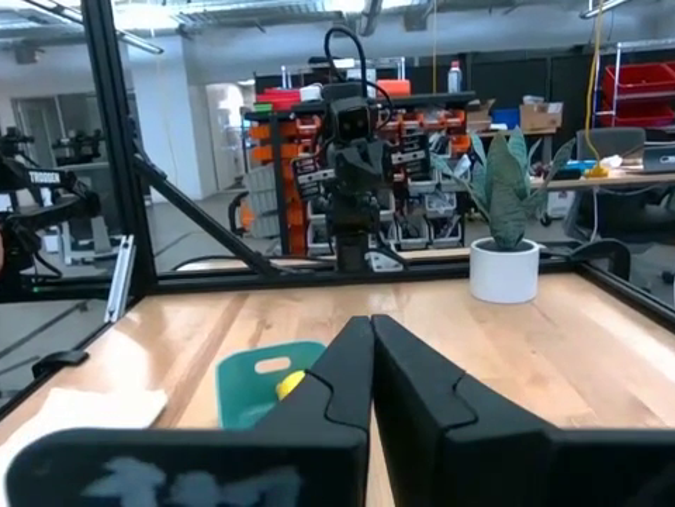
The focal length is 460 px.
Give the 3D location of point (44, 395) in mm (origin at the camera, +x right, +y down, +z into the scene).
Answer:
(-315, 152, 476)

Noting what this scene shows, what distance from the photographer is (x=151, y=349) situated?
569 millimetres

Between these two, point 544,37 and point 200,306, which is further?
point 544,37

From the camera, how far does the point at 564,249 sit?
2.571 ft

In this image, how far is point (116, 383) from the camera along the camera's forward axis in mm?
494

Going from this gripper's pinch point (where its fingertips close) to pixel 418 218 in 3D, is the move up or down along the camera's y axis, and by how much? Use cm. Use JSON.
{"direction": "up", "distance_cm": 19.6}

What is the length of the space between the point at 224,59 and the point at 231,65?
3.66 inches

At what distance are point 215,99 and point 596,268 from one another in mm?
4926

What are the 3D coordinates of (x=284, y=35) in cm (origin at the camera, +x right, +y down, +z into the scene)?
(-56.6, -231.0, 483.1)

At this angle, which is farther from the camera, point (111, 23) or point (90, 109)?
point (90, 109)

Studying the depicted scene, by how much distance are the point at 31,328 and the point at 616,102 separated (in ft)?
14.90

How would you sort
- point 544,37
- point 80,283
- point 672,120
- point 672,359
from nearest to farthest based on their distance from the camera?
1. point 672,359
2. point 80,283
3. point 672,120
4. point 544,37

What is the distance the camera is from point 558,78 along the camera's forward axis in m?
4.11

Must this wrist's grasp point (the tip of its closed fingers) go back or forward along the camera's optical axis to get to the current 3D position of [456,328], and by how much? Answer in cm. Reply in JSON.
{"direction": "forward", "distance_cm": 46.8}

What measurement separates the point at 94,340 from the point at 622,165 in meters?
2.66

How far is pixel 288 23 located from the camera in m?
4.81

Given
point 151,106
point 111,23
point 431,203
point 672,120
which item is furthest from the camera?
point 151,106

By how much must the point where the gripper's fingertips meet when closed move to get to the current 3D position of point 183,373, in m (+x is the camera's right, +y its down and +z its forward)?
(-0.181, 0.116, 0.396)

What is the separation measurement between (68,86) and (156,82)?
0.87 m

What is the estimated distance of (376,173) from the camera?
55.9 cm

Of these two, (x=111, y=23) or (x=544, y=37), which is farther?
(x=544, y=37)

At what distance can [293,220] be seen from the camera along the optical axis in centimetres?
260.6

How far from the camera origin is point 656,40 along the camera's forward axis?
4.33 m

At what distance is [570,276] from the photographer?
28.80 inches

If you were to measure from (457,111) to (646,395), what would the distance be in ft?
6.71

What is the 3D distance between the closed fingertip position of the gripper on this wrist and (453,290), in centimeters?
61.9

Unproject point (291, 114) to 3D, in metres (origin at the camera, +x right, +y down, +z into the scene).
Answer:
(-0.253, -0.760, 2.500)
